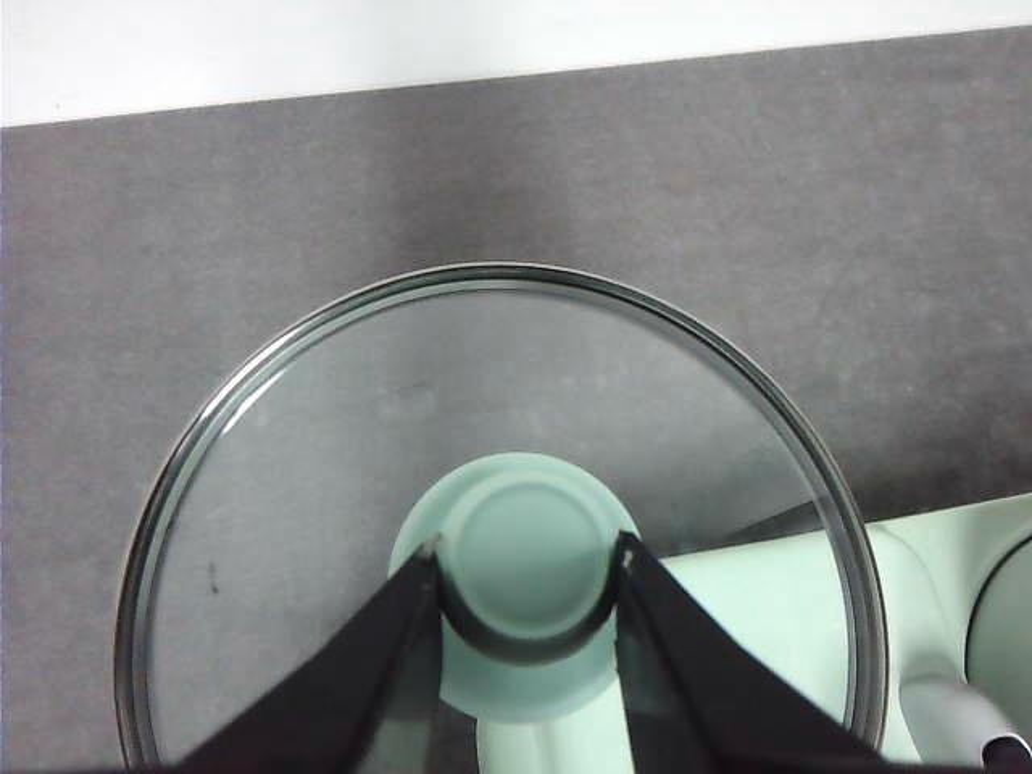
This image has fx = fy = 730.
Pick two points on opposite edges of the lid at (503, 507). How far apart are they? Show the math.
Physical size ~ 14.7 cm
Opposite edges: (142, 519), (851, 497)
Size in the image = sqrt((851 - 142)**2 + (519 - 497)**2) = 709 px
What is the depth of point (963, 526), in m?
0.331
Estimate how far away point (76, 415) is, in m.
0.378
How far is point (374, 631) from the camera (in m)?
0.091
